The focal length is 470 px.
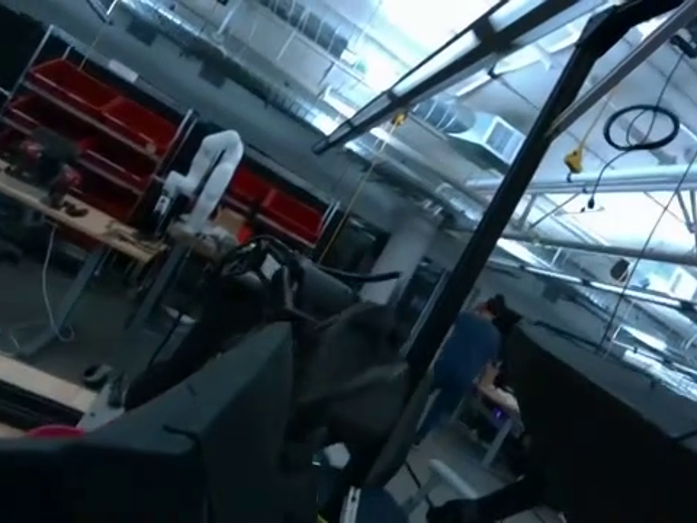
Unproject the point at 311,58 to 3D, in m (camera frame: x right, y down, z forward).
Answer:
(-0.339, -1.887, 4.407)

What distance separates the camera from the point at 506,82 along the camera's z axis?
355.2 cm

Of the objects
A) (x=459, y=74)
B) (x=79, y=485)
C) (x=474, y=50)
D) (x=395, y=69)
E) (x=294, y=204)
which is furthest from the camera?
(x=294, y=204)

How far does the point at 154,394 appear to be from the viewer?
0.713 meters

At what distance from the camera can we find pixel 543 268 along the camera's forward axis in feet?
16.143

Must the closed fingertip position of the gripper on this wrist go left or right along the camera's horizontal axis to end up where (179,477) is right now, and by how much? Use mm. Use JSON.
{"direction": "left", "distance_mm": 34}

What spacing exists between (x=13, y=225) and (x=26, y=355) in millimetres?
1520

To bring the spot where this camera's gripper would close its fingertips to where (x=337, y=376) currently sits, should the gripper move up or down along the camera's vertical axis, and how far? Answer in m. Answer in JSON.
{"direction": "down", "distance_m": 0.045}

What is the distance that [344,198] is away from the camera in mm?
5041

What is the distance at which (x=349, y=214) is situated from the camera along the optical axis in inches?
198.81

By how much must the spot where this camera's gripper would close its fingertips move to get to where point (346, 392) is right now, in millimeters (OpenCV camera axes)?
(-16, 54, 155)

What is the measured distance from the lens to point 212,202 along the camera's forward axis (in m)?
2.713

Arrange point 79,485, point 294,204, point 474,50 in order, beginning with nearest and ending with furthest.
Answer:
point 79,485, point 474,50, point 294,204

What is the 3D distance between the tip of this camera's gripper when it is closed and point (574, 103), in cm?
80.4

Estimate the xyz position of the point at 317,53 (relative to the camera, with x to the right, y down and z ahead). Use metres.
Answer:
(-0.282, -1.919, 4.354)

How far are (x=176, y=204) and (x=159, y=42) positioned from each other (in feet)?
8.391

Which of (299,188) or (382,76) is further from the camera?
(299,188)

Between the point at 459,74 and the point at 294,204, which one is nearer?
the point at 459,74

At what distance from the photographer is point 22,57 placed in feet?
12.779

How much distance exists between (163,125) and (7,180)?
1.887 m

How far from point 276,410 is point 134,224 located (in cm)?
336.1

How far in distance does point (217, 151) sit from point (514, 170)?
216.4cm

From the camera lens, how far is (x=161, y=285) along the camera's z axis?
3.110 metres

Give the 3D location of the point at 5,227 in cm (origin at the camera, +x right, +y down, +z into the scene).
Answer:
(-260.5, -25.9, 365.4)

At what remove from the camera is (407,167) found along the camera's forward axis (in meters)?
5.110

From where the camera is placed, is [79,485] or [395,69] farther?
[395,69]

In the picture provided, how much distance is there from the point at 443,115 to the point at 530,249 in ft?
6.178
